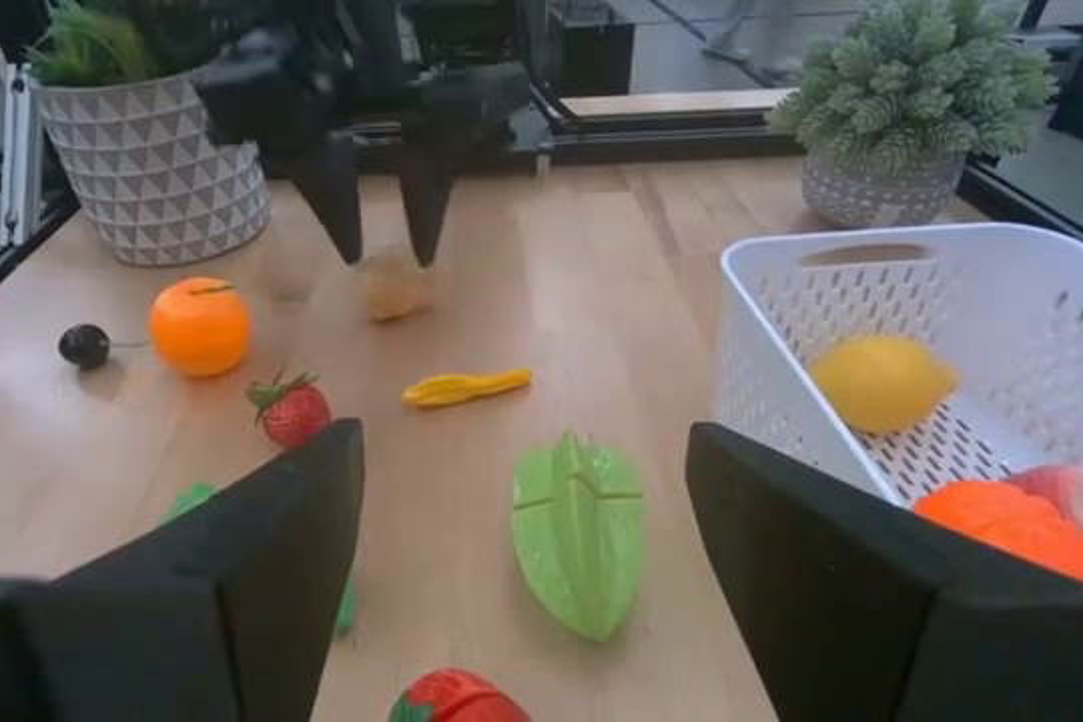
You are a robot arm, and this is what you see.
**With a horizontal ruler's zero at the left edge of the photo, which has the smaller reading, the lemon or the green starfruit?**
the green starfruit

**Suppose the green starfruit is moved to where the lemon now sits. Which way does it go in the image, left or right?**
right

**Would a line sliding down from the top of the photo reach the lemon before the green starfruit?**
yes

